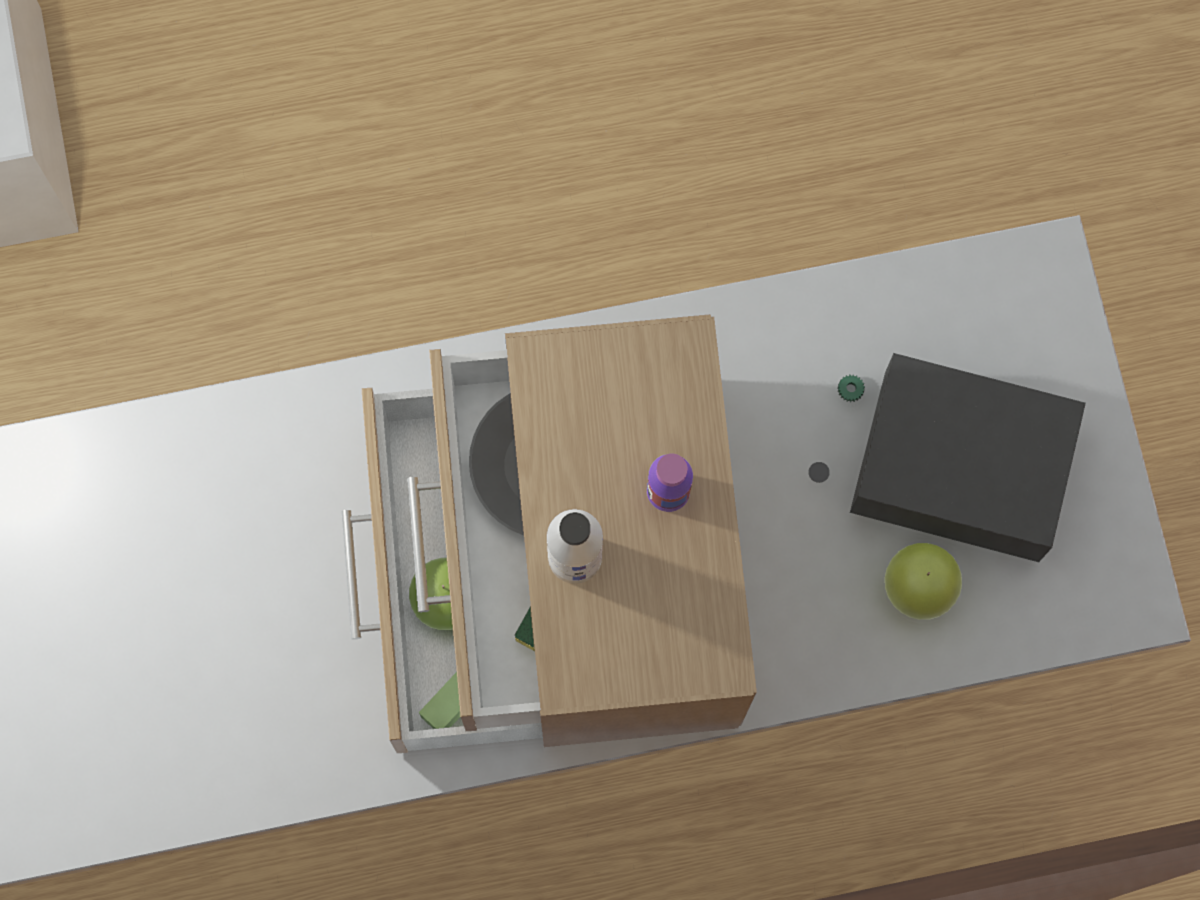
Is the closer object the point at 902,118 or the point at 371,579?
the point at 371,579

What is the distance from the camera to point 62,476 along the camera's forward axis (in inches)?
113.96

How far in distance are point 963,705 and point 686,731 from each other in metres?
0.97

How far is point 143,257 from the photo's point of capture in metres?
3.84

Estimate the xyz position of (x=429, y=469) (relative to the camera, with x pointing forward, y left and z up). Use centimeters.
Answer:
(289.2, 18.9, -2.2)

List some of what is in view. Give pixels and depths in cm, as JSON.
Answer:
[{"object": "box", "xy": [968, 458], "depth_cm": 282.1}, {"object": "gear", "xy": [854, 382], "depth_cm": 291.7}]

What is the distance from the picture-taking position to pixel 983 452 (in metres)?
2.82

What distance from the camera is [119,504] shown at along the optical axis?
2.89m

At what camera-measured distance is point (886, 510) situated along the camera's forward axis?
283.6 centimetres

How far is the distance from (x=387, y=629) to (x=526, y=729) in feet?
0.59

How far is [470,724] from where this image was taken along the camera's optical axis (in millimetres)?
2648

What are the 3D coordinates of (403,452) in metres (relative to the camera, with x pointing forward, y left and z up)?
(2.896, 0.218, -0.003)

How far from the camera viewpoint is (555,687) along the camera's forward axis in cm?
258.6

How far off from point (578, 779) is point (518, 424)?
112.9cm

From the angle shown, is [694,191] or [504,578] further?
[694,191]

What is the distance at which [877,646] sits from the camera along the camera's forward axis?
2857 millimetres

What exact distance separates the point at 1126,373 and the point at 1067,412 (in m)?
1.01
